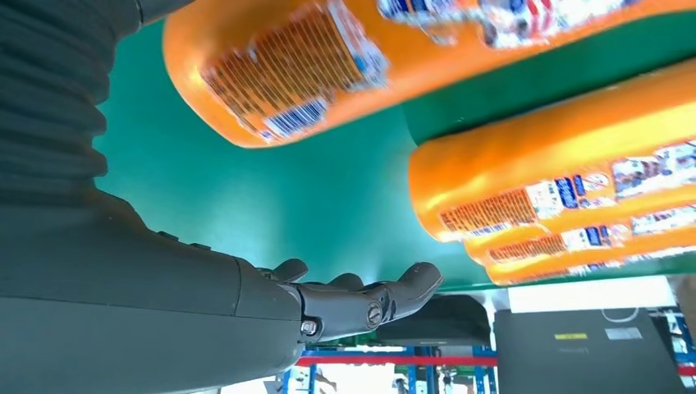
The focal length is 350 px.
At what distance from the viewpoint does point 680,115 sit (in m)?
0.187

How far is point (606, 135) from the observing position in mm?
202

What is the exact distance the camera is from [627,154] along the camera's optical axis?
201 millimetres

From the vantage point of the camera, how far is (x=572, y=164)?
0.212m

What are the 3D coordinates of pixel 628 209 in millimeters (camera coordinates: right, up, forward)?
(207, -6, 256)

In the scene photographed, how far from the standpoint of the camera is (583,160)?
0.210m

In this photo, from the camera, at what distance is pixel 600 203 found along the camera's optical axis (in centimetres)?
23.4

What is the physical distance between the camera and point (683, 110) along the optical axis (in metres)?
0.187

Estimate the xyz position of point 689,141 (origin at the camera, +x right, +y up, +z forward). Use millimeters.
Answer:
(185, 32, 189)

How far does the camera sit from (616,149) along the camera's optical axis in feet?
0.661

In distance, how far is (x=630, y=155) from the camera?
201 millimetres

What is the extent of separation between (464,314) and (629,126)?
0.674 metres

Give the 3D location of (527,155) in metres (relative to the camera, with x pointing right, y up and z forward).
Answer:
(0.114, 0.029, 0.222)
